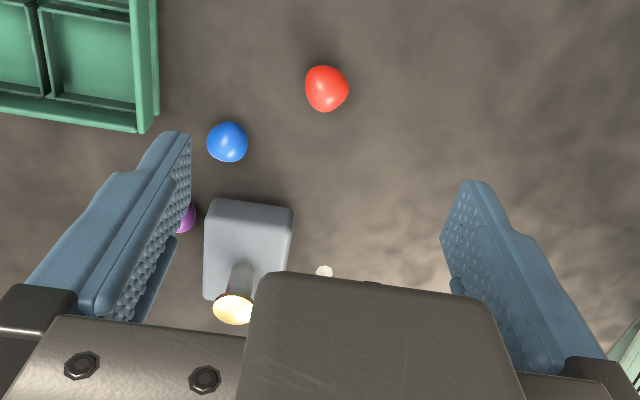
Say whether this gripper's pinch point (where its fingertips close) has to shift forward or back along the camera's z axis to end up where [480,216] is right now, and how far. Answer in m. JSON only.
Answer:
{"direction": "back", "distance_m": 0.021}

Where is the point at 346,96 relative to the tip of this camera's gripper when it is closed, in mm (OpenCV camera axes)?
(13, -53, 79)

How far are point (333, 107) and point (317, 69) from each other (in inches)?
0.85

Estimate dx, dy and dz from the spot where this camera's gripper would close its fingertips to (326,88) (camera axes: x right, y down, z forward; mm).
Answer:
(2, -54, 69)

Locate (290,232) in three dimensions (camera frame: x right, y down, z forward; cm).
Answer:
(-1.9, 2.1, 27.7)

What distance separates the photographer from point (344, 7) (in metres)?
0.225

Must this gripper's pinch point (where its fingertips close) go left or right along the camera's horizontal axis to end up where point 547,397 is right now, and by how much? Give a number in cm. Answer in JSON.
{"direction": "right", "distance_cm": 3.7}

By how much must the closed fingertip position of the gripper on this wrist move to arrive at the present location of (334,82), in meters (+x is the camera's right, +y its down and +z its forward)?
(0.006, -0.058, 0.070)

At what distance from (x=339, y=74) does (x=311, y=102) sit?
2.1 cm

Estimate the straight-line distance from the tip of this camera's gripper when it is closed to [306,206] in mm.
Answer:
139

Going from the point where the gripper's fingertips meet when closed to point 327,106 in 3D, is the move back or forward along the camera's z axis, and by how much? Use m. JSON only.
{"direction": "forward", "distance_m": 0.076}

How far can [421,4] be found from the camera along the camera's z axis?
224mm

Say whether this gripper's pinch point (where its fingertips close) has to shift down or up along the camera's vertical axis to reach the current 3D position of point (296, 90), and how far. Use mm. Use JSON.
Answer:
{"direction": "up", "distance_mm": 59}

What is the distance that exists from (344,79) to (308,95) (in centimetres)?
2.1

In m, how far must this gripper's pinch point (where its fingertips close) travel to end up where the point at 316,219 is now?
0.146

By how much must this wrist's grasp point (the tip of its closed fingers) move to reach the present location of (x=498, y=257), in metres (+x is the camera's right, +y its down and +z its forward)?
(0.048, 0.020, -0.038)

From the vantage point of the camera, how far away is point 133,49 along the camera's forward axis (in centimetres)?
21.0

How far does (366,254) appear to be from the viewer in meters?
0.320

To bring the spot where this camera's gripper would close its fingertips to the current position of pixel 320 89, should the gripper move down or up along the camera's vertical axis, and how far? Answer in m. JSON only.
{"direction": "up", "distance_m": 0.054}

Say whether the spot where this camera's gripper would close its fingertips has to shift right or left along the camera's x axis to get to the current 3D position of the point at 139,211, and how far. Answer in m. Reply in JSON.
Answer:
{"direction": "left", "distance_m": 0.047}
